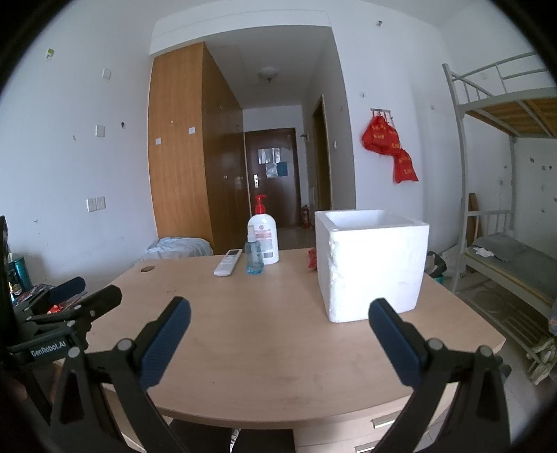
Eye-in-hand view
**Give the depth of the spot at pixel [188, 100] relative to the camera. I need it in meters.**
1.51 meters

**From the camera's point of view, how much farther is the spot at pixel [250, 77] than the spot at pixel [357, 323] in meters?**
2.04 meters

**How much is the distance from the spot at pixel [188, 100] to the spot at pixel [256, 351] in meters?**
2.01 meters

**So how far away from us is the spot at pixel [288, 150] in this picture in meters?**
3.94 meters

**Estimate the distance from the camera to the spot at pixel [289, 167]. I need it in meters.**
4.03 meters

